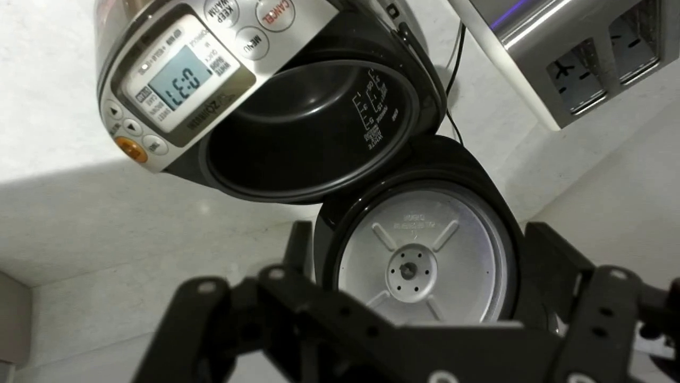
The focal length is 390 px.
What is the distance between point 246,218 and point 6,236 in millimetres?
383

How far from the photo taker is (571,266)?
12.6 cm

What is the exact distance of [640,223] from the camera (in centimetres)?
71.0

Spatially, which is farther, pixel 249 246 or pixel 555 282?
pixel 249 246

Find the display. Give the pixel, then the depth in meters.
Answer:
[183,80], 0.257 meters

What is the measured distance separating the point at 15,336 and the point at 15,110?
1.584 ft

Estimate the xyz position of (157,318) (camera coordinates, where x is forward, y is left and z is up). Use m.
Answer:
(0.778, 0.369, -0.251)

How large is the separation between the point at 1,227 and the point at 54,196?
0.110 metres

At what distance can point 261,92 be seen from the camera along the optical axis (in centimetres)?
46.2

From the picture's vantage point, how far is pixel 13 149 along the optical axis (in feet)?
1.539

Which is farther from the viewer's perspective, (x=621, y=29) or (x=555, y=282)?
(x=621, y=29)

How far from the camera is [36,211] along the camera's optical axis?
582 mm

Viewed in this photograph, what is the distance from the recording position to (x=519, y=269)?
0.358 m

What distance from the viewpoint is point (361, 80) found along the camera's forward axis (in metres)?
0.457

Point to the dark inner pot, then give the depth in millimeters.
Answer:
[303, 138], 492 millimeters

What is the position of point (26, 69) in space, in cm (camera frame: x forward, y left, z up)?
(39.0, 31.6, 12.3)

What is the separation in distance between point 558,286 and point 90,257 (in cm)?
83.1

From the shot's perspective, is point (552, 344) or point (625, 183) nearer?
point (552, 344)

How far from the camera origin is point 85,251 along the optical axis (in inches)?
28.37
